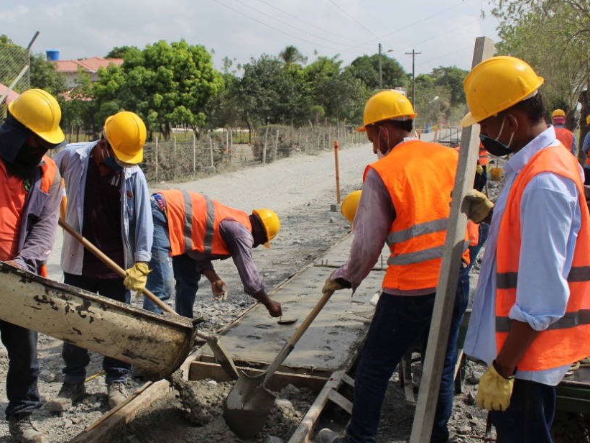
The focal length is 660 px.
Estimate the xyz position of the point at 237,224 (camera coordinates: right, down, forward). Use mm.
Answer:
(-396, 22, 4491)

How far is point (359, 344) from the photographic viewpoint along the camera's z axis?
5044mm

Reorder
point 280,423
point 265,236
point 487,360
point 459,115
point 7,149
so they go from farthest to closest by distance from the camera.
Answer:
1. point 459,115
2. point 265,236
3. point 280,423
4. point 7,149
5. point 487,360

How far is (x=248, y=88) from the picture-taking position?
30.1m

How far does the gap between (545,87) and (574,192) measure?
27060 millimetres

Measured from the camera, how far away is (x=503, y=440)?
2583 mm

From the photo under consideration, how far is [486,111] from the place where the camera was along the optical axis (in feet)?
8.50

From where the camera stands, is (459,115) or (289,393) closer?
(289,393)

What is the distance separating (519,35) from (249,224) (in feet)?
68.8

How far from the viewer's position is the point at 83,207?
4.12 metres

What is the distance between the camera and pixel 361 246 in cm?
328

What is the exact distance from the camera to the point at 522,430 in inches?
98.4

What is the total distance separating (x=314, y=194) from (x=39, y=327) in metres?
13.9

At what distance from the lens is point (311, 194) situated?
16.3m

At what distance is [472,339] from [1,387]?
3.26m

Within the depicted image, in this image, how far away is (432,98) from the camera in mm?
64298

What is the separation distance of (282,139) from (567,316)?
85.3 ft

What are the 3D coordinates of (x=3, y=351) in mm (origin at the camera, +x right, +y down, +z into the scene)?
(-2299, 1022, 5011)

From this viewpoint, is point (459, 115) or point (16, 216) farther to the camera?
point (459, 115)

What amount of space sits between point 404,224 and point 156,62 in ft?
74.2

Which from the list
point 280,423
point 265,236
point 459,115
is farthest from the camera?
point 459,115

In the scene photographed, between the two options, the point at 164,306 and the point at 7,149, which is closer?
the point at 7,149

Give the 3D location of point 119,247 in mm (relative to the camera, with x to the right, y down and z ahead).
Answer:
(-1141, 170, 4202)
